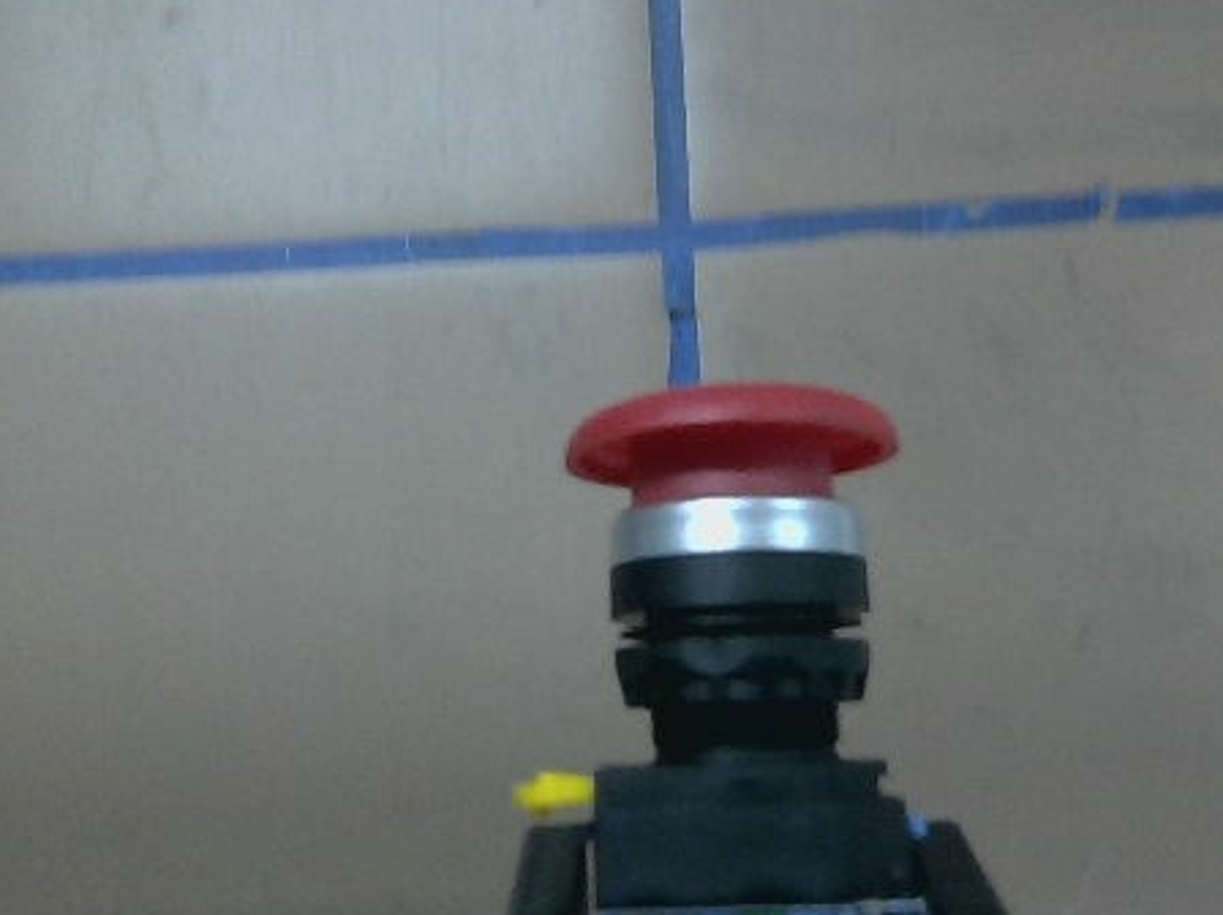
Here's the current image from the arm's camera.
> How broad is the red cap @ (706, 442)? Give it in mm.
12 millimetres
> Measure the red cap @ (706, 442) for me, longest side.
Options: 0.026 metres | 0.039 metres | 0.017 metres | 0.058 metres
0.039 metres
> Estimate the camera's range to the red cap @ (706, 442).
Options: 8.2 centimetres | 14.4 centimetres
14.4 centimetres
